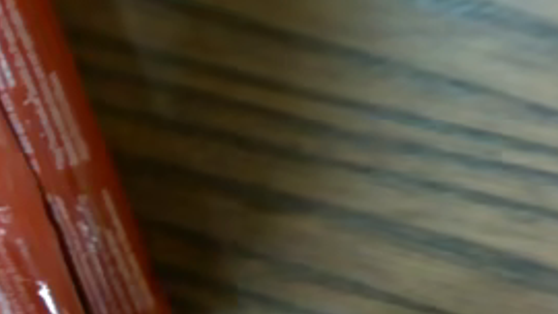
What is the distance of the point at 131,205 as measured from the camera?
3.61 inches

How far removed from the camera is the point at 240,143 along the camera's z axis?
90 mm

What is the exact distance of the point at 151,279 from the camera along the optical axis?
89mm

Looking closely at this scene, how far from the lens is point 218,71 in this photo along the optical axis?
87 millimetres

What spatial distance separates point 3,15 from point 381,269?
5.9cm

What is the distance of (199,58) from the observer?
8.7 centimetres

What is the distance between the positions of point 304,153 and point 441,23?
0.077ft

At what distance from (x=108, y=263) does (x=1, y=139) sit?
0.020m

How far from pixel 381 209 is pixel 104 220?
3.7 cm

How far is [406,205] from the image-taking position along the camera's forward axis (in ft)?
0.304

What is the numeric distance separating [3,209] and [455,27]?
0.061m

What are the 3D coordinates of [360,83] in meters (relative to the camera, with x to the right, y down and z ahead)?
(0.010, -0.009, 0.088)

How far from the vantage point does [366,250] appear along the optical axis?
9.4 cm

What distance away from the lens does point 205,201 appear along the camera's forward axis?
0.092m

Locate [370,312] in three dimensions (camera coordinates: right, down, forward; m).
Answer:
(0.013, 0.023, 0.097)

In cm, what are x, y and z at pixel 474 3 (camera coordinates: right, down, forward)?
(2.4, -1.9, 8.6)

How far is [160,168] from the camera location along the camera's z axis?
9.0 cm
